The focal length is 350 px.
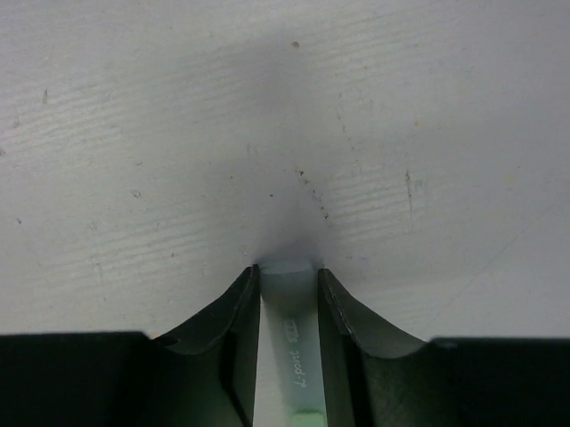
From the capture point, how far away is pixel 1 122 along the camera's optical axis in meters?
0.127

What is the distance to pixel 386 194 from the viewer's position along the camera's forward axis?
0.142 metres

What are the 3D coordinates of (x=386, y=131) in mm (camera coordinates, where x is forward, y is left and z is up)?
(133, -36, 34)

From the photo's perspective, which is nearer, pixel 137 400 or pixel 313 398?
pixel 137 400

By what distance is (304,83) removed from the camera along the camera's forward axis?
0.126m

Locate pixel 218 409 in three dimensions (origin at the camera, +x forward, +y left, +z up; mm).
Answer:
(56, 12, -31)

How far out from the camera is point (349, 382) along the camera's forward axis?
0.064 metres

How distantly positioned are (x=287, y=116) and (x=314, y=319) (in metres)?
0.082

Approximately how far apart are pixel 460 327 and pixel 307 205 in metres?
0.097

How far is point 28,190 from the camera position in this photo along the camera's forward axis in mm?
136

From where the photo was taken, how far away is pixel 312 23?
0.393ft

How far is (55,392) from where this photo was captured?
0.030 m

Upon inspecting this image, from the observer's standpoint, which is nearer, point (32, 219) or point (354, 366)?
point (354, 366)

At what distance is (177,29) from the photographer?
11.9 centimetres

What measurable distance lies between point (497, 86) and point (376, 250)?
0.078 m

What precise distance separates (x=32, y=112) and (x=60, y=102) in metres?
0.011

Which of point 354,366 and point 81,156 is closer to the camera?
point 354,366

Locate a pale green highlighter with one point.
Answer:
(289,307)
